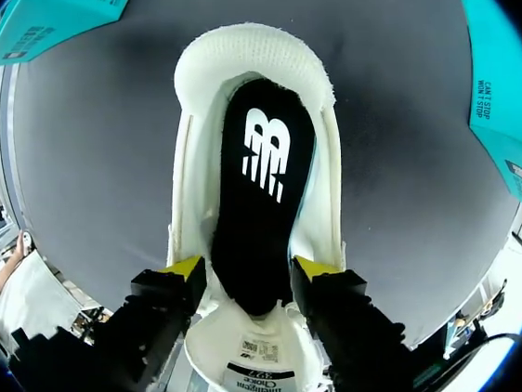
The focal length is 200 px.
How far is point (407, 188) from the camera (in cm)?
15.6
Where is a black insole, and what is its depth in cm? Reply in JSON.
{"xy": [268, 136], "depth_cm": 11.5}
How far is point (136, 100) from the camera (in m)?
0.15
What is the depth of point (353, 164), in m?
0.16
